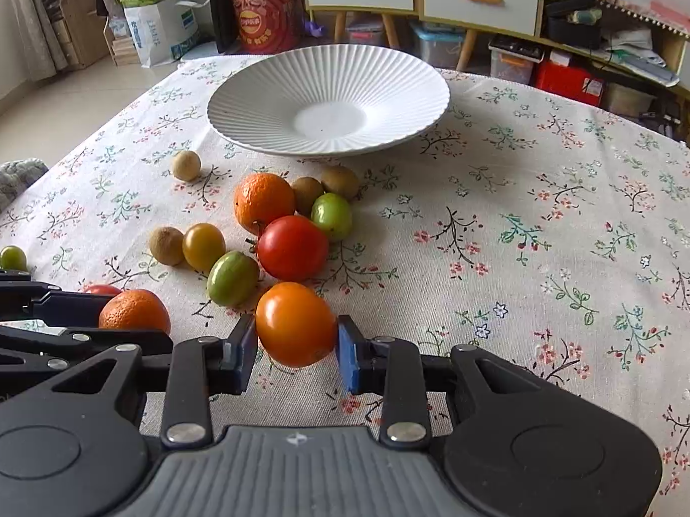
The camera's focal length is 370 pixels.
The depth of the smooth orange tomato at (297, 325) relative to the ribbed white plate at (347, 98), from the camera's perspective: closer.
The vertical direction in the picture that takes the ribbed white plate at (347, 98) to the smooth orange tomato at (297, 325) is down.
